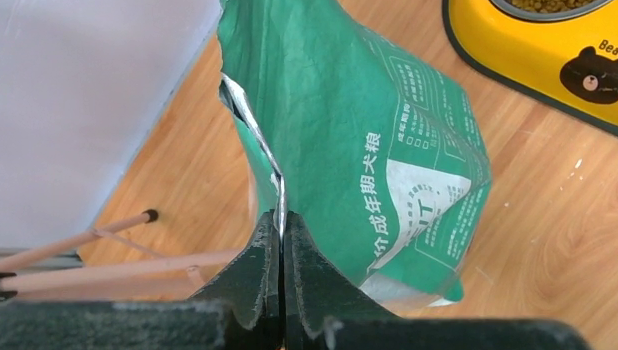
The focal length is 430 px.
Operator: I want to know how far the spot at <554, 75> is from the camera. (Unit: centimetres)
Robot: approx. 39.9 centimetres
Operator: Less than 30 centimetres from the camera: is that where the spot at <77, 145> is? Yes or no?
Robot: no
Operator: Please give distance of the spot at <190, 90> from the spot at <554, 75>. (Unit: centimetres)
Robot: approx. 47.2 centimetres
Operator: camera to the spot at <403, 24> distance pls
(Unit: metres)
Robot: approx. 0.504 metres
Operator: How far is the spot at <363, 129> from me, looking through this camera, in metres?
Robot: approx. 0.178 metres
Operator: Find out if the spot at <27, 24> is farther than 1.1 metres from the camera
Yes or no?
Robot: no
